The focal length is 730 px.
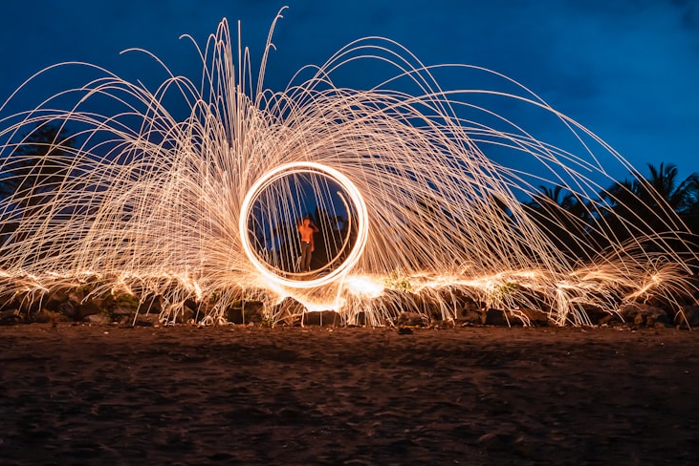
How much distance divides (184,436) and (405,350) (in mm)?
3724

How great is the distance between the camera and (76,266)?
38.1 ft

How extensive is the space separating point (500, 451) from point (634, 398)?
1671 mm

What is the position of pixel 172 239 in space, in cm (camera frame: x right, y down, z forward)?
(-269, 10, 1087)

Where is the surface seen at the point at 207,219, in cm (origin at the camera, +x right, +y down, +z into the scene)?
(-215, -21, 1085)

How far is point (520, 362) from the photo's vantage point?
622 cm

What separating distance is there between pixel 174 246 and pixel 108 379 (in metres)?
6.02

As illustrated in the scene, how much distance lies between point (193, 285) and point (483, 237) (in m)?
4.26

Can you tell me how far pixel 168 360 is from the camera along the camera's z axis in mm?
6089

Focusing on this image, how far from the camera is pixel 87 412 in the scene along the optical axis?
395 cm

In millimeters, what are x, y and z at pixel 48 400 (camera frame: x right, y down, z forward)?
(-1782, 994, 4223)

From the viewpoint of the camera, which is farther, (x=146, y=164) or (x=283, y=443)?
(x=146, y=164)

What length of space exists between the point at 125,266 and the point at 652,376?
833 cm

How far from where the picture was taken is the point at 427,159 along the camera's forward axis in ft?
33.0

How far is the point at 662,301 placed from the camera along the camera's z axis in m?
11.2

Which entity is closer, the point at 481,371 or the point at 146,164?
the point at 481,371

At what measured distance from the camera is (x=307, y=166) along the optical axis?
1031 cm

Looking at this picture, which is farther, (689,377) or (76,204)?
(76,204)

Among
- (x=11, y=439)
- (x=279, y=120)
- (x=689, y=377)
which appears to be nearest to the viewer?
(x=11, y=439)

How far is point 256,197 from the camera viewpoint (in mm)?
10785

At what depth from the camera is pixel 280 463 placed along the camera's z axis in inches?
120

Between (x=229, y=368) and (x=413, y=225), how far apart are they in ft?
18.5

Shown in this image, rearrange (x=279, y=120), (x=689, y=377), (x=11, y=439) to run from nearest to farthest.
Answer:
1. (x=11, y=439)
2. (x=689, y=377)
3. (x=279, y=120)
